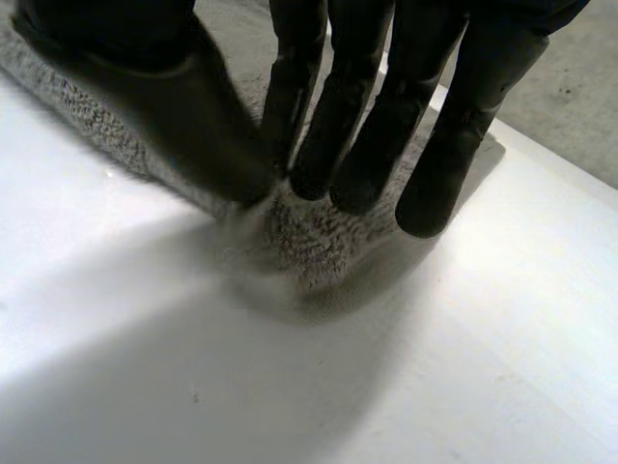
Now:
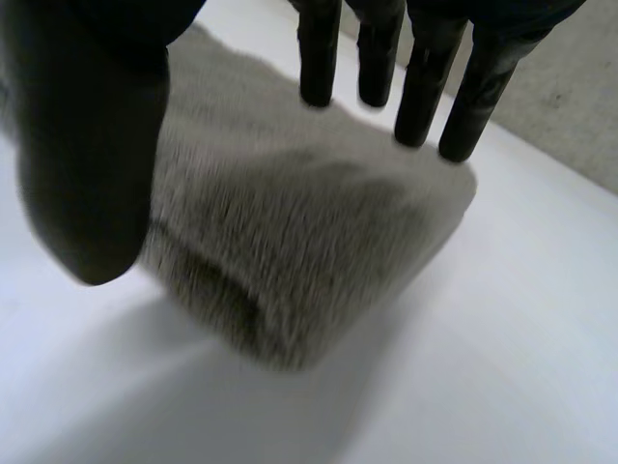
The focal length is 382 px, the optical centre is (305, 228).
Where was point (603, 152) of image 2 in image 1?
[616, 150]
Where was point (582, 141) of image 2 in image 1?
[593, 139]
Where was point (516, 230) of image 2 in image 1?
[530, 229]
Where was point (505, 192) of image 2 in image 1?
[516, 190]
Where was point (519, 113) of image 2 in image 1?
[526, 109]
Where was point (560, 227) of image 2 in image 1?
[576, 228]
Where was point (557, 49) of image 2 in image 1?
[567, 42]
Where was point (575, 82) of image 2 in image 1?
[586, 76]
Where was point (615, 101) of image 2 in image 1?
out of view
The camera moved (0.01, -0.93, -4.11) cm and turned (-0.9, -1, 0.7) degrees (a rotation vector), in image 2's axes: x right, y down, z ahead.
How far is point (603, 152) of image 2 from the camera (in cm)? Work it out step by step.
Same point in image 1: (616, 150)
Lens distortion: small
Corrected for the turn = (616, 150) rotated by (0.9, 1, -0.7) degrees = (627, 139)
Parallax in x = 627 - 603 = 24 px
Pixels from centre = 627 - 305 = 322 px
Depth = (focal length · move right - pixels from centre · move ahead) / parallax = (382 · 0.01 - 322 · (-4.11)) / 24 = (3.82 - (-1323.42)) / 24 = 1327.24 / 24 = 55.3 cm
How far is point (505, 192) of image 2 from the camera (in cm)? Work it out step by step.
Same point in image 1: (516, 190)
Lens distortion: small
Corrected for the turn = (516, 190) rotated by (0.9, 1, -0.7) degrees = (525, 181)
Parallax in x = 525 - 505 = 20 px
Pixels from centre = 525 - 305 = 220 px
Depth = (focal length · move right - pixels from centre · move ahead) / parallax = (382 · 0.01 - 220 · (-4.11)) / 20 = (3.82 - (-904.2)) / 20 = 908.02 / 20 = 45.4 cm
